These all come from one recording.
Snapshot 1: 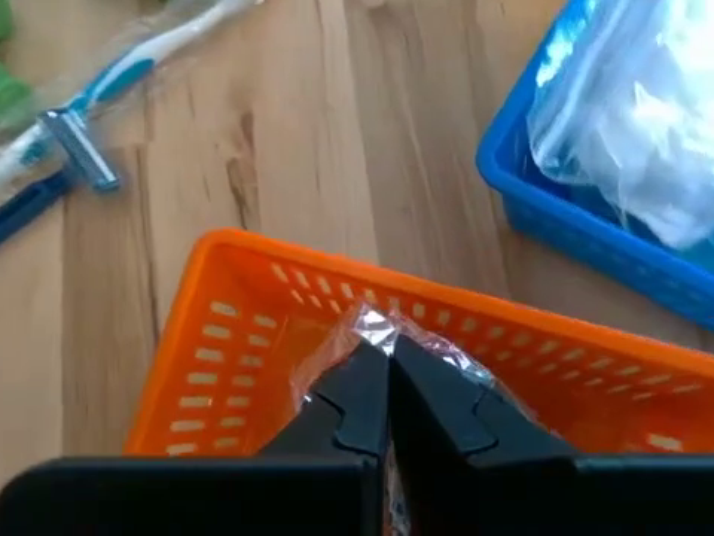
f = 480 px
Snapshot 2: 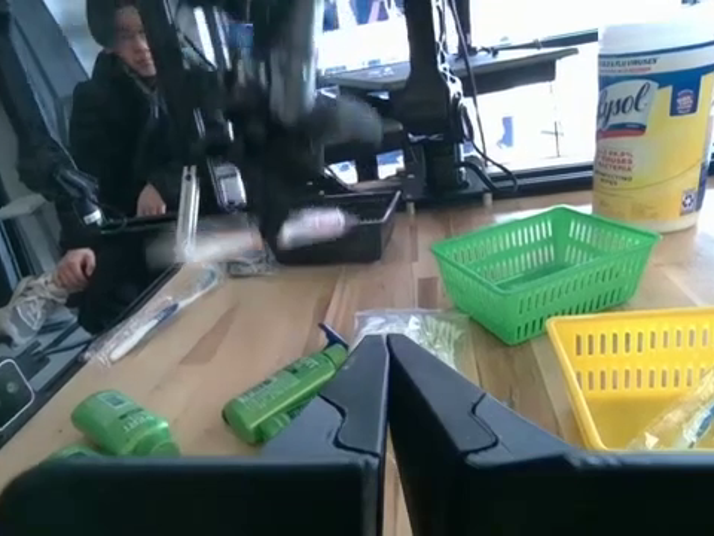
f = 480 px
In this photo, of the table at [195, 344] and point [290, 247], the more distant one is point [290, 247].
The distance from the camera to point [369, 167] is 1.010 m.
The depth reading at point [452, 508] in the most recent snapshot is 0.062 m.
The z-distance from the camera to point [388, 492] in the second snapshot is 0.270 m.
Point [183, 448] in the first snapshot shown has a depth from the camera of 0.135 m.
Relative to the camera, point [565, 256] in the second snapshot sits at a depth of 0.467 m.
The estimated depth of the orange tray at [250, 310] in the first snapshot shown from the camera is 0.153 m.
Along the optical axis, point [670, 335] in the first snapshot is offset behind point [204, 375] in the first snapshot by 0.022 m.
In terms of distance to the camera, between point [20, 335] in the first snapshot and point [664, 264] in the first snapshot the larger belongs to point [20, 335] in the first snapshot.
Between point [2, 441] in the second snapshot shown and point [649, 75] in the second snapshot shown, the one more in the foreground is point [2, 441] in the second snapshot shown.
